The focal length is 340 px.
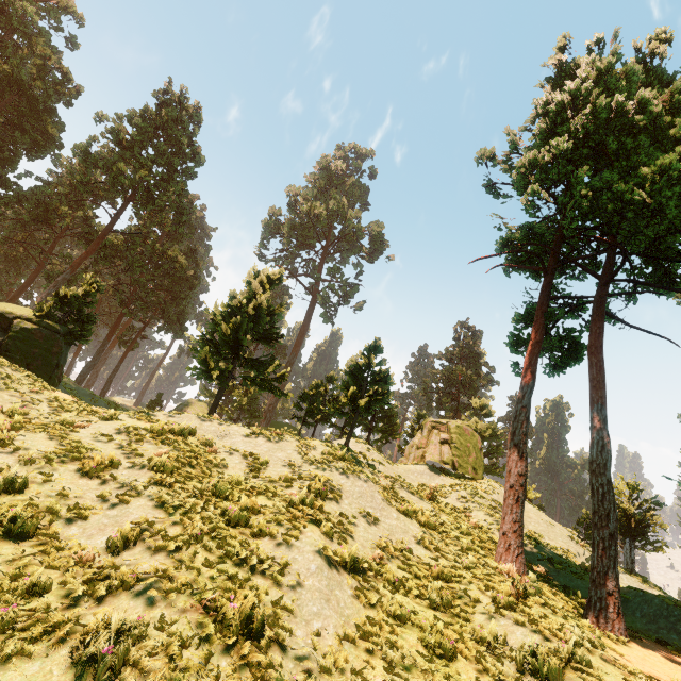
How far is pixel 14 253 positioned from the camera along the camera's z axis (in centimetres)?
4106

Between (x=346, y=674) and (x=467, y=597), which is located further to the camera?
(x=467, y=597)

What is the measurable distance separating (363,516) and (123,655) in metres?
7.61

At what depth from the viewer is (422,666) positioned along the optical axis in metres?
5.65

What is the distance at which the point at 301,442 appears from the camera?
14.6 metres

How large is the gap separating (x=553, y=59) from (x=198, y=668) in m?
25.1

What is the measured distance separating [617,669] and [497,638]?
204 centimetres

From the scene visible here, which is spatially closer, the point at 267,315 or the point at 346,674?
the point at 346,674

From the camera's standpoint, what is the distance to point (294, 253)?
59938 mm

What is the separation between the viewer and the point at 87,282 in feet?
64.3

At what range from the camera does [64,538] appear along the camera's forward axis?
6328mm

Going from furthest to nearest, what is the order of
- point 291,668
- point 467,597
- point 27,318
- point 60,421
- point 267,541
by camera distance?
1. point 27,318
2. point 60,421
3. point 467,597
4. point 267,541
5. point 291,668

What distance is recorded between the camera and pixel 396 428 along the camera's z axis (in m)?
34.7

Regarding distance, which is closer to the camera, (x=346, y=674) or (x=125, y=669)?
(x=125, y=669)

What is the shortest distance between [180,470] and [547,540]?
18279 mm

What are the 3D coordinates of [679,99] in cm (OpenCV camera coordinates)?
(1268, -902, 1274)

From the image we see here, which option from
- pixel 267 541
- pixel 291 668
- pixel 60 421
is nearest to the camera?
pixel 291 668

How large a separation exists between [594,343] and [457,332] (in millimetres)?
45858

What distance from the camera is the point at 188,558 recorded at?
20.4 ft

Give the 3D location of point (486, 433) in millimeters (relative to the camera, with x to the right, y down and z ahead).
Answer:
(15563, 9904, 36219)

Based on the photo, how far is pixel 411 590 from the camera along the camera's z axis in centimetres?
810

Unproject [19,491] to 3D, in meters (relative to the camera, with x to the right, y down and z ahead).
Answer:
(-6.58, 3.09, 6.98)

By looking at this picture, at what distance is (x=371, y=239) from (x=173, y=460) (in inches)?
1982
